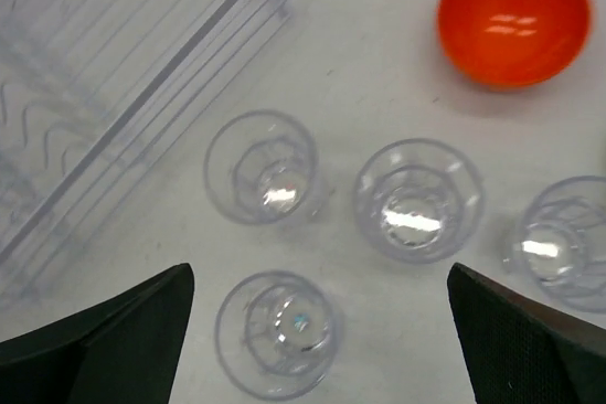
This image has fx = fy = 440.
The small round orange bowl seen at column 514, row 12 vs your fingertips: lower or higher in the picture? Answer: higher
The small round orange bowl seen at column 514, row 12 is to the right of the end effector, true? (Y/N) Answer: Y
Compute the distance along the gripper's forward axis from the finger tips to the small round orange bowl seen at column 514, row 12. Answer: 266 mm
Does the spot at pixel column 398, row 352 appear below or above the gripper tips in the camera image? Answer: below
